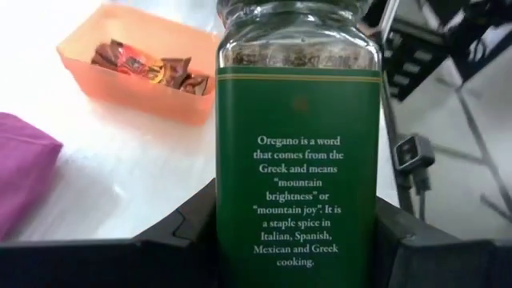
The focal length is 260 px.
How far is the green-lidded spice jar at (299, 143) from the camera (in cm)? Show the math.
True span: about 4.1 cm
Edge pixels: (217, 143), (377, 143)
Apparent span = 377 - 217 = 160 px
Depth = focal length * true span / apparent span = 260 * 4.1 / 160 = 6.7 cm
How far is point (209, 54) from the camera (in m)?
0.372
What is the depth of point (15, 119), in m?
0.262
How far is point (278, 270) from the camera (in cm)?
6.4
